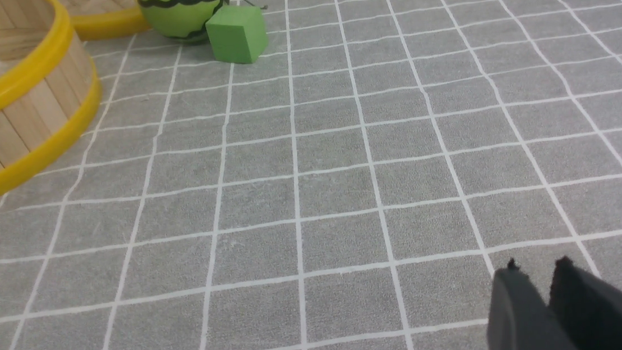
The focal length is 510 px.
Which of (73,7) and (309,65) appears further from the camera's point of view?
(73,7)

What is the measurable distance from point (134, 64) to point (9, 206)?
16.5cm

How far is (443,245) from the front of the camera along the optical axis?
0.869 feet

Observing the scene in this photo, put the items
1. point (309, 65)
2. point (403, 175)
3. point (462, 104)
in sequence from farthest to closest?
point (309, 65), point (462, 104), point (403, 175)

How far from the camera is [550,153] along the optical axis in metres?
0.304

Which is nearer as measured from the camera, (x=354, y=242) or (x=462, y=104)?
(x=354, y=242)

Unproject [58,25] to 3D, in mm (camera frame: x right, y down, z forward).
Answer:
(-178, -106, 372)

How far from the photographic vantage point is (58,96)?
35.9 centimetres

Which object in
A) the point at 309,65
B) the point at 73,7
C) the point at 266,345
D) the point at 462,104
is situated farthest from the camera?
the point at 73,7

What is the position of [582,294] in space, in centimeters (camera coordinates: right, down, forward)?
(5.0, 2.2, 9.2)

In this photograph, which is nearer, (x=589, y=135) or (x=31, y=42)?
(x=589, y=135)

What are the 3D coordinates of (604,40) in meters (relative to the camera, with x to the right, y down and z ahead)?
(0.226, -0.104, 0.385)

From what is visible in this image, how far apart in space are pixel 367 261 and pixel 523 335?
184mm

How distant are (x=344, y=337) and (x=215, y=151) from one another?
167 mm

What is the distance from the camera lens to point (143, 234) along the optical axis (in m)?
0.302

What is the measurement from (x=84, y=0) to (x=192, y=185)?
0.285m

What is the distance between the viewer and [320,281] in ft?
0.852

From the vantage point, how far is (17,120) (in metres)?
0.334

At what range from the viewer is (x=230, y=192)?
0.318 m

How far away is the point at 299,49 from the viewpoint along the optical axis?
1.422ft

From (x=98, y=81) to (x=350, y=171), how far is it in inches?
9.03

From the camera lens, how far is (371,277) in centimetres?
25.7

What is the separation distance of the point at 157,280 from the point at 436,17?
320 mm
